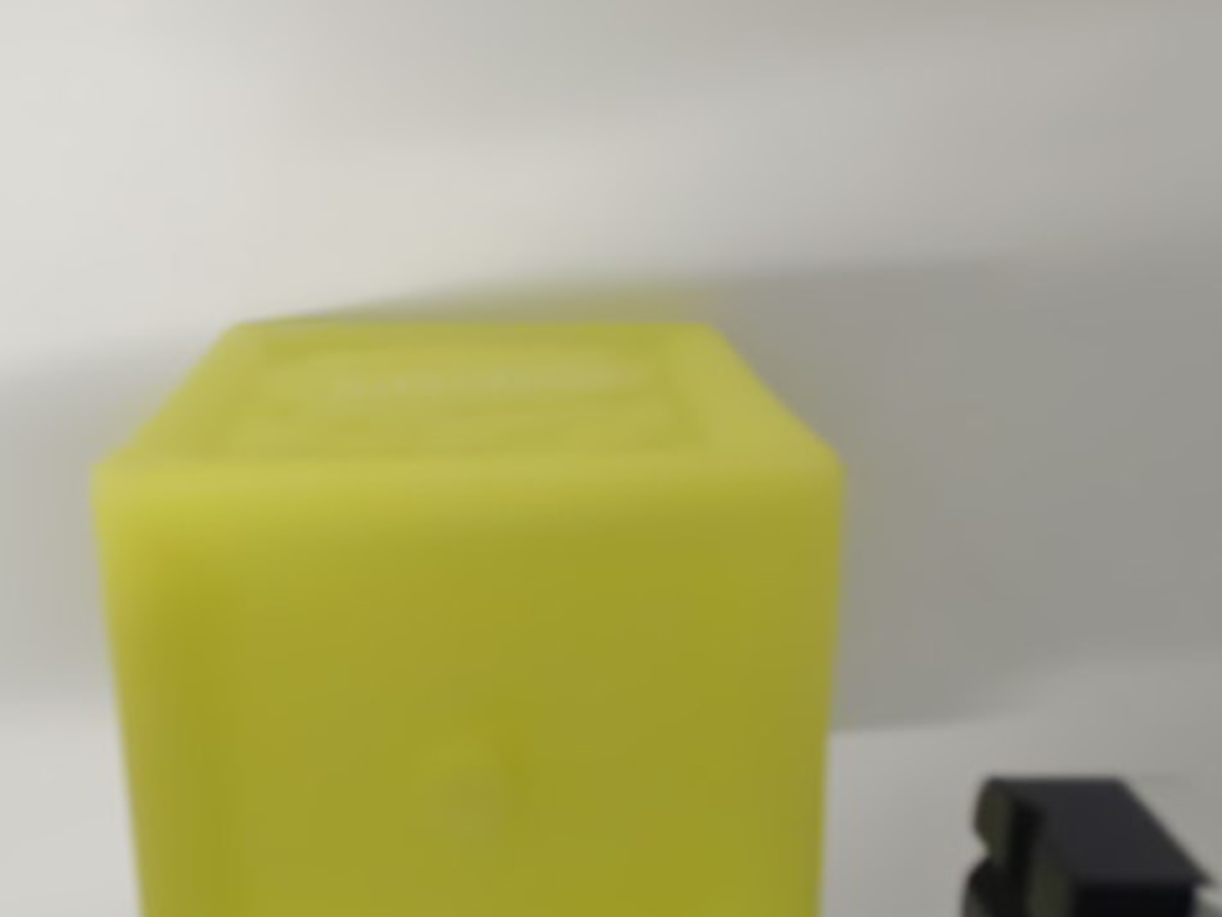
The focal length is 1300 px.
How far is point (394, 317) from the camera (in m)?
0.139
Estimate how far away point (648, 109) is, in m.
0.132
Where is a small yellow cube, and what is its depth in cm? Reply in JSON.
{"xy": [471, 597], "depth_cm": 9.0}
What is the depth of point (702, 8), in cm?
12.9
